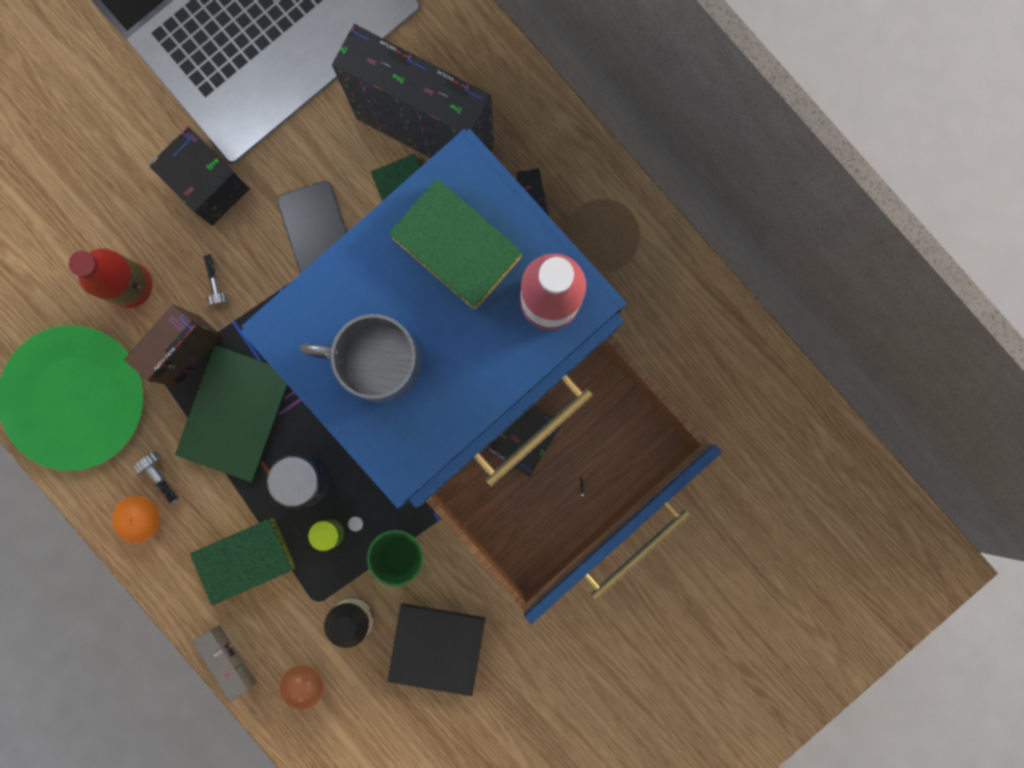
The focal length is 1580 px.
The sponge at (242, 561) and the coaster at (604, 233) sit about two feet from each other.
The sponge at (242, 561) is at a depth of seven feet.
The estimated depth of point (202, 447) from the camera is seven feet.
Judging by eye, the bottle at (349, 622) is six feet from the camera.
For point (201, 21) versus point (465, 185), closer to the camera is point (465, 185).
